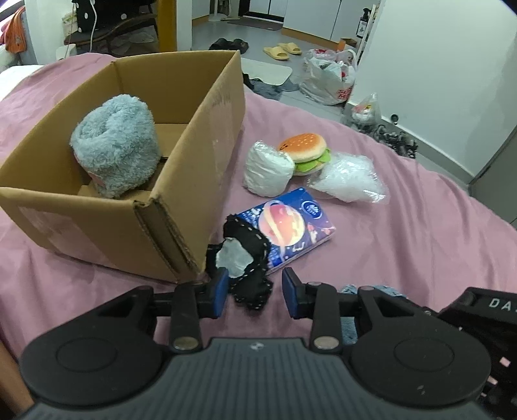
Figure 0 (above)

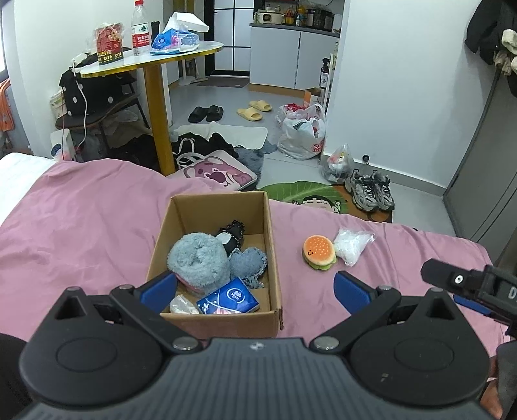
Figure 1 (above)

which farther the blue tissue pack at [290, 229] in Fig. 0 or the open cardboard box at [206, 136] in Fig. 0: blue tissue pack
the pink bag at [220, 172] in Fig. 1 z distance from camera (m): 1.108
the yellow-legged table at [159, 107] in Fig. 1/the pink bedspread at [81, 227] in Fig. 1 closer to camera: pink bedspread
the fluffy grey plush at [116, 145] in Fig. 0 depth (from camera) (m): 0.153
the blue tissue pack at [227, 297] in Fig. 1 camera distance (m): 0.299
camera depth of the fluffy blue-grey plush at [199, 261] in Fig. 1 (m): 0.313
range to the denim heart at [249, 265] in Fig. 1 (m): 0.335
